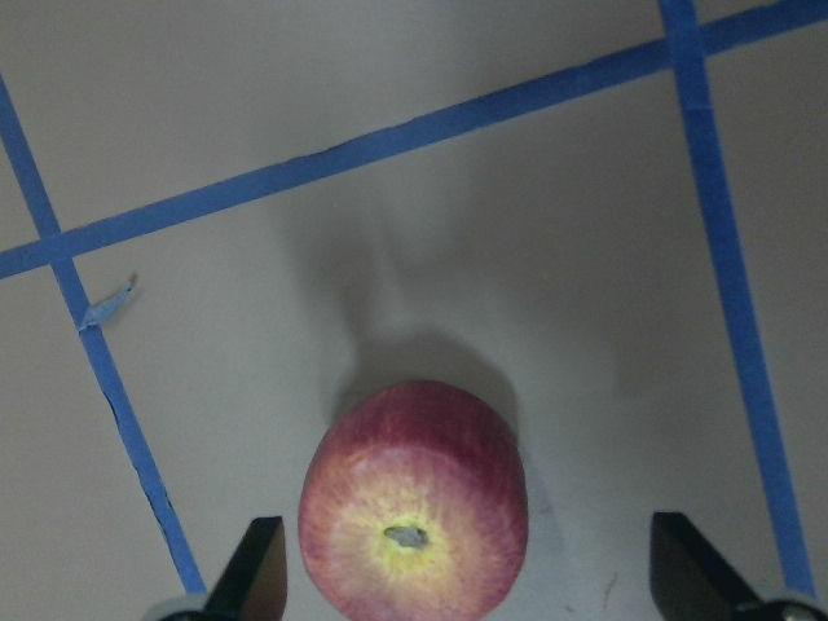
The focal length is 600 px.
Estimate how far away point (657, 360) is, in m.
0.21
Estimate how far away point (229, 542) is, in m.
0.25
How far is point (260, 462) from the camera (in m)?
0.24
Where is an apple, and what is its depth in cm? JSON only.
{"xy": [415, 518], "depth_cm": 17.5}
